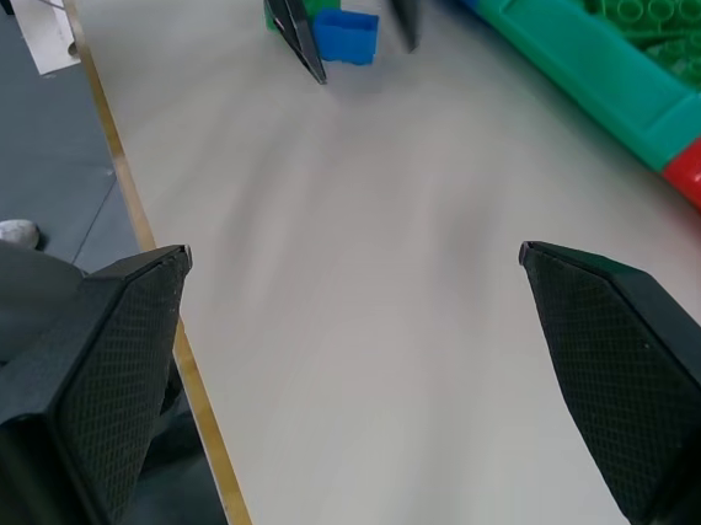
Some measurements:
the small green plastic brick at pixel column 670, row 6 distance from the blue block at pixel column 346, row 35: 16.8 cm
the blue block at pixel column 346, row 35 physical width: 3.3 cm
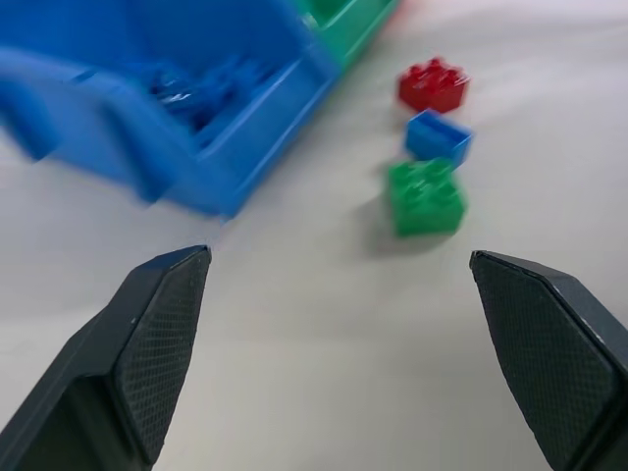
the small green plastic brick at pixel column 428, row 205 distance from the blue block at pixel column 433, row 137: 4.9 cm
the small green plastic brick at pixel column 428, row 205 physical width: 3.3 cm
